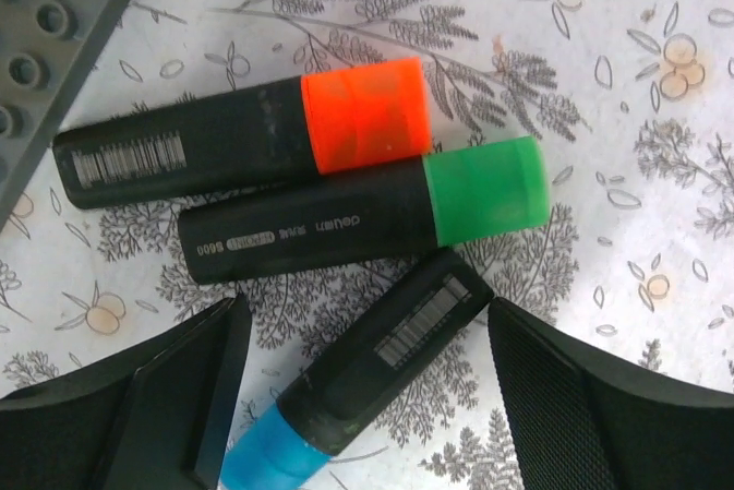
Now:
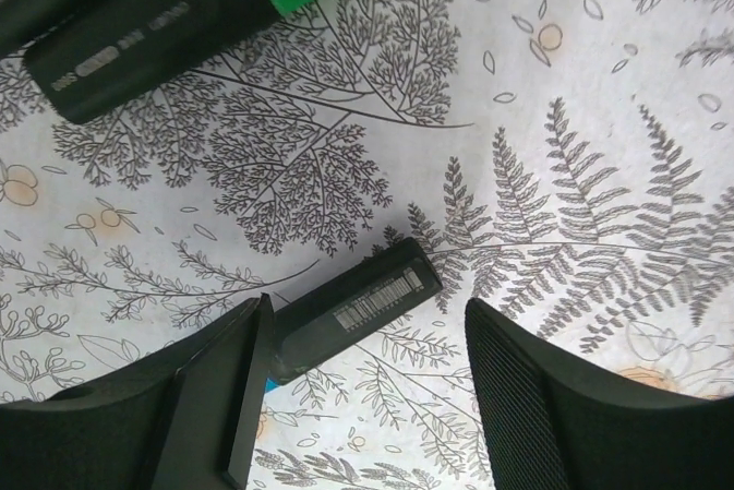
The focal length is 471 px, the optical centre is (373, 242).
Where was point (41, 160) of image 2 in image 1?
[138, 295]
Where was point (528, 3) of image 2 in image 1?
[644, 255]
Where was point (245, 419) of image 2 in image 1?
on the gripper
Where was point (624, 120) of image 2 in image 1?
[712, 372]
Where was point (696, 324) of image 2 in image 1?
out of view
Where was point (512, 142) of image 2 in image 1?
hidden
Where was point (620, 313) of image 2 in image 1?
out of view
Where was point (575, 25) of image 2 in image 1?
[682, 281]
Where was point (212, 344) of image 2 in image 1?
on the gripper
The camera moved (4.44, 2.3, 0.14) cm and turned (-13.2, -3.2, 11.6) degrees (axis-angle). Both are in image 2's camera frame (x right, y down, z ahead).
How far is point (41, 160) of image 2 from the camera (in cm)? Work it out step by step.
In image 1: (138, 295)
Lens distortion: small
Without the rotation = (138, 295) rotated by (13.2, 3.2, -11.6) degrees = (176, 229)
Parallax in x = 176 − 41 = 135 px
Pixels from centre = 176 − 373 = -197 px
Depth = (focal length × move right − pixels from centre × move ahead) ÷ parallax = (471 × 4.44 − (-197) × 0.14) ÷ 135 = (2091.24 − (-27.58)) ÷ 135 = 2118.82 ÷ 135 = 15.7 cm
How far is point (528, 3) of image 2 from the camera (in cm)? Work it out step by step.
In image 1: (644, 255)
Lens distortion: small
Without the rotation = (644, 255) rotated by (13.2, 3.2, -11.6) degrees = (676, 82)
Parallax in x = 676 − 528 = 148 px
Pixels from centre = 676 − 373 = 303 px
Depth = (focal length × move right − pixels from centre × move ahead) ÷ parallax = (471 × 4.44 − 303 × 0.14) ÷ 148 = (2091.24 − 42.42) ÷ 148 = 2048.82 ÷ 148 = 13.8 cm
